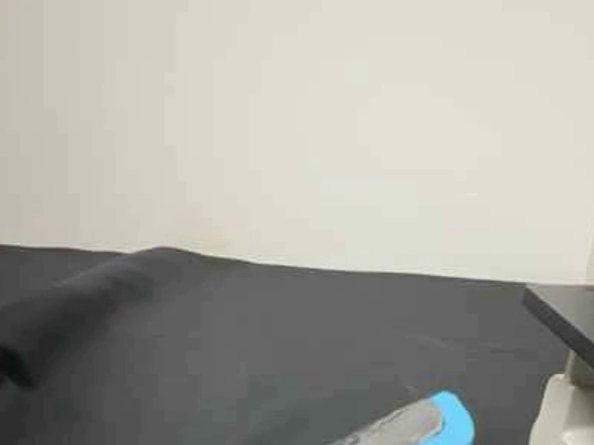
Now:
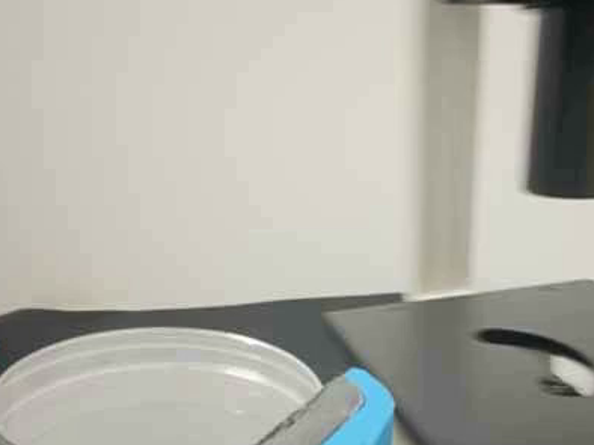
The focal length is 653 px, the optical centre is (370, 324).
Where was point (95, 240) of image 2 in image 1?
[236, 192]
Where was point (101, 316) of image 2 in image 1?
[231, 265]
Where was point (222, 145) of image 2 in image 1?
[369, 114]
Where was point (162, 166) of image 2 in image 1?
[309, 128]
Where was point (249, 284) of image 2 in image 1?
[372, 252]
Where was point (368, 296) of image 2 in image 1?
[485, 279]
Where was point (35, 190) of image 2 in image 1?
[189, 138]
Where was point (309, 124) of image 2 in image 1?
[457, 102]
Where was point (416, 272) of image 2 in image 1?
out of view
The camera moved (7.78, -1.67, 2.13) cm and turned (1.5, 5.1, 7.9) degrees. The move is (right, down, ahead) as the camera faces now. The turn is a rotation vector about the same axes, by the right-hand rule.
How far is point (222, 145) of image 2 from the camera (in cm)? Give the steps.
Same point in image 1: (369, 114)
Lens distortion: small
Corrected for the turn = (369, 114) rotated by (-1.5, -5.1, -7.9) degrees = (283, 138)
Disparity in x = 283 − 222 = 61 px
Pixels from centre = 283 − 370 = -87 px
Depth = (focal length × move right − pixels from centre × move ahead) / disparity = (653 × 7.78 − (-87) × 2.13) / 61 = (5080.34 − (-185.31)) / 61 = 5265.65 / 61 = 86.3 cm
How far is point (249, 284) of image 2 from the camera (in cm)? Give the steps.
Same point in image 1: (372, 252)
Lens distortion: small
Corrected for the turn = (372, 252) rotated by (-1.5, -5.1, -7.9) degrees = (305, 273)
Disparity in x = 305 − 249 = 56 px
Pixels from centre = 305 − 370 = -65 px
Depth = (focal length × move right − pixels from centre × move ahead) / disparity = (653 × 7.78 − (-65) × 2.13) / 56 = (5080.34 − (-138.45)) / 56 = 5218.79 / 56 = 93.2 cm
